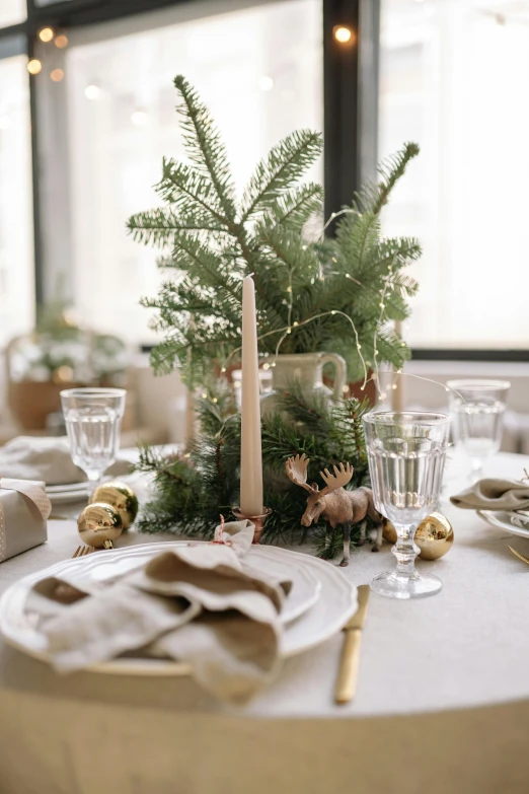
1. How long is the reindeer figurine at its longest point? In cm, please. Digits only.
11.9
2. What distance separates the clear glass goblet at (406, 488) from the camera? In cm, please. Digits only.
99.9
3. what depth is the tall cream taper candle at (250, 406) at
In cm, please. Digits only.
106.7
4. Order the gold knife and the reindeer figurine by distance to the camera: which is closest?
gold knife
5. What's the end-to-end length of the clear glass goblet at (406, 488)? In cm, please. Digits only.
16.5
6. What is the real-world size of the tall cream taper candle at (250, 406) at its longest? In cm, please. Digits only.
22.3
